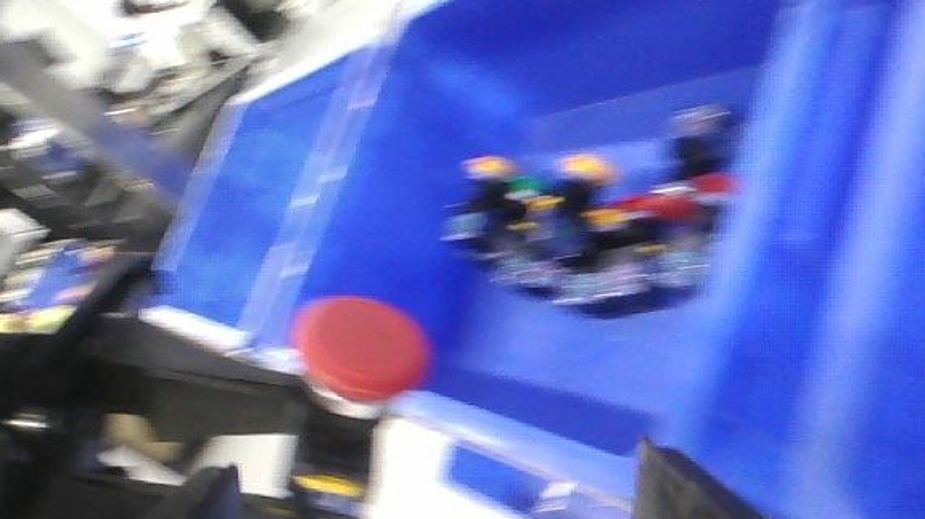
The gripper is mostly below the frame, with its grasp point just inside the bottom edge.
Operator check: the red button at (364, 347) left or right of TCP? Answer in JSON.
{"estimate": "left"}
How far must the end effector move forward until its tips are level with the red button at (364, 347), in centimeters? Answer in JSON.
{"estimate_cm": 9.9}
